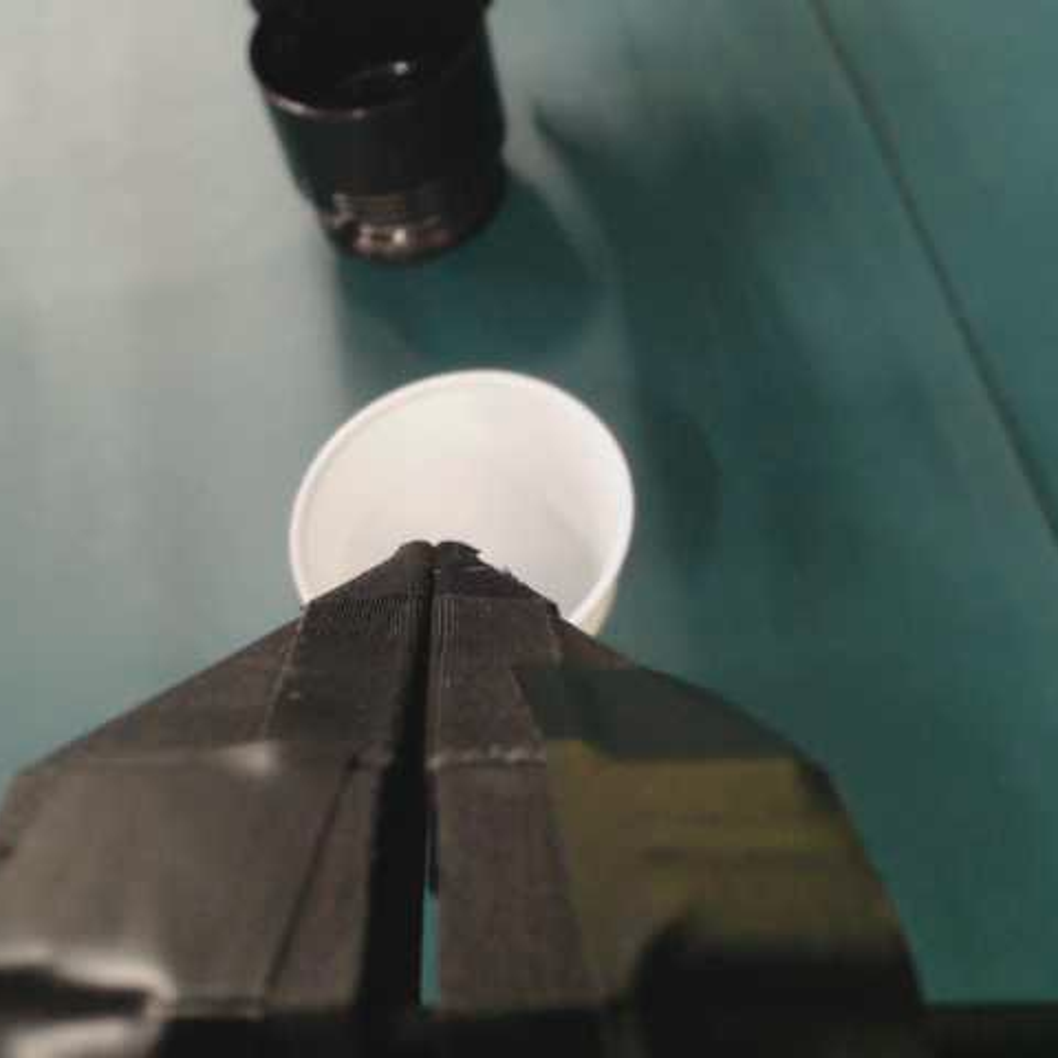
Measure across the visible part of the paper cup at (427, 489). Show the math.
Physical span ≈ 7.8 cm
Opposite edges: (305, 476), (634, 511)
Apparent span = √((634 − 305)² + (511 − 476)²) = 331 px
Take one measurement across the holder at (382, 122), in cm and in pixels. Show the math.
Physical span ≈ 7.0 cm
Opposite edges: (276, 131), (503, 131)
Apparent span = 503 − 276 = 227 px
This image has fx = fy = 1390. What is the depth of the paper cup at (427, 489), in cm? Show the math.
Distance = focal length × physical span / apparent span = 1390 × 7.8 / 331 = 32.8 cm
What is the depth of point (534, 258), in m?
0.441
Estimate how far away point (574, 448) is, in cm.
32.7
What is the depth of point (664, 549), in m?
0.380
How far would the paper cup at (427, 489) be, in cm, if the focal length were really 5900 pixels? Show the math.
Distance = focal length × physical span / apparent span = 5900 × 7.8 / 331 = 139.0 cm
